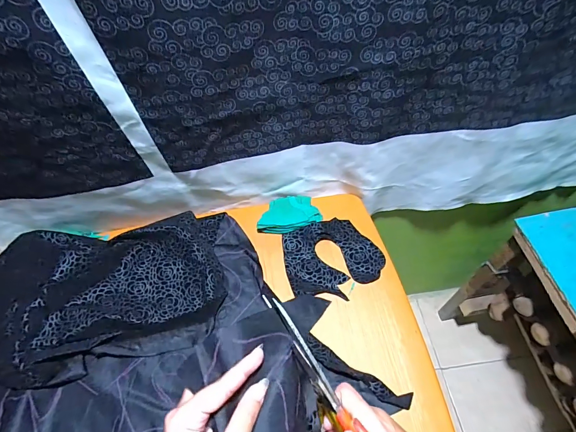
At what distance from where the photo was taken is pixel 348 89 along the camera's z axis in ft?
1.515

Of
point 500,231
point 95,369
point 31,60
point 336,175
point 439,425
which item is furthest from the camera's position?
point 500,231

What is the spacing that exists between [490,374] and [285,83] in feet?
3.795

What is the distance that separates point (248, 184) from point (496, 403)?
3.471 ft

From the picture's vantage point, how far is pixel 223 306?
544mm

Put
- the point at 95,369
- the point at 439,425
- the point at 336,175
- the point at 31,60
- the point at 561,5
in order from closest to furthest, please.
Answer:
the point at 31,60, the point at 561,5, the point at 439,425, the point at 95,369, the point at 336,175

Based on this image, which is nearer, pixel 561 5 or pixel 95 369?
pixel 561 5

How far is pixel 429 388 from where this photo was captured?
467mm

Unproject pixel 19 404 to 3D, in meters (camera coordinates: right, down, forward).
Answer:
(-0.367, 0.258, 0.455)

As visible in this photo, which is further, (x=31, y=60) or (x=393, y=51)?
(x=393, y=51)

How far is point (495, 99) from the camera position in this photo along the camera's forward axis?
49.2 cm

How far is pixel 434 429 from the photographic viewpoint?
44.3 centimetres

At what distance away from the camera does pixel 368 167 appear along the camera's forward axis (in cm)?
58.5

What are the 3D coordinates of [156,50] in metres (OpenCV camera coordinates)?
(-0.144, -0.182, 0.366)

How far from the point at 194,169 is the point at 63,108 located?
198 millimetres

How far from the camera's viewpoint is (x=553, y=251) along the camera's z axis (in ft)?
2.200

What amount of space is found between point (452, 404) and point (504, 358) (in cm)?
23.8

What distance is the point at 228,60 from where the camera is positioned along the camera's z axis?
1.312 feet

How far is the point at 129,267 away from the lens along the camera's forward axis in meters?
0.570

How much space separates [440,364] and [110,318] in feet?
3.482

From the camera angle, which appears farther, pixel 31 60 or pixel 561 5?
pixel 561 5

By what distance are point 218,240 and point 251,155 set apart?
16.9 cm

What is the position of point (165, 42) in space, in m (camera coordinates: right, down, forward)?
(-0.133, -0.188, 0.361)
